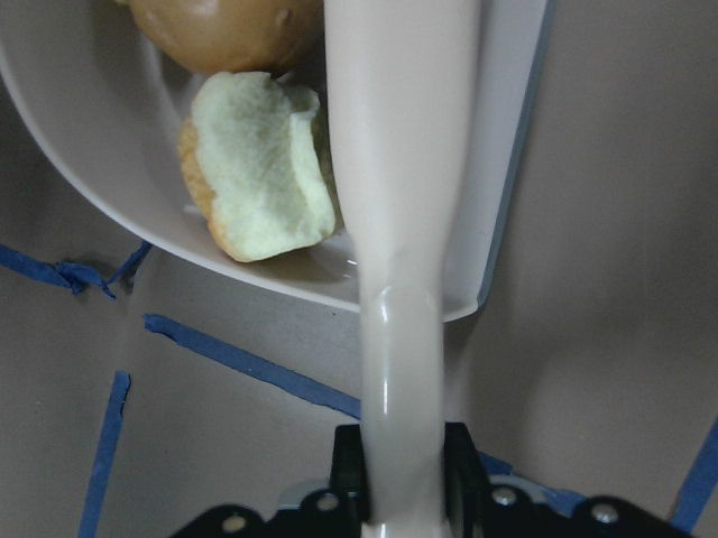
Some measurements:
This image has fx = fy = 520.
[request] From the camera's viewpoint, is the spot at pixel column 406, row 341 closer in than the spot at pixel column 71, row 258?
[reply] Yes
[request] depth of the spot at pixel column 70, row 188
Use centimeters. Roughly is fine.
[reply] 25 centimetres
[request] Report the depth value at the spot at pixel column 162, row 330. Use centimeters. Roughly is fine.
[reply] 25 centimetres
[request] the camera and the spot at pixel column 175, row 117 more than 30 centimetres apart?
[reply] No
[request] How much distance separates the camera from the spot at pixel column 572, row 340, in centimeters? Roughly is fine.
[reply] 20 centimetres
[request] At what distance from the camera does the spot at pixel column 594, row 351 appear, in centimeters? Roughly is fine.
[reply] 20 centimetres
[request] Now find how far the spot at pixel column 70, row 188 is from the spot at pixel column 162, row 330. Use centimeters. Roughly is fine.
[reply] 8 centimetres
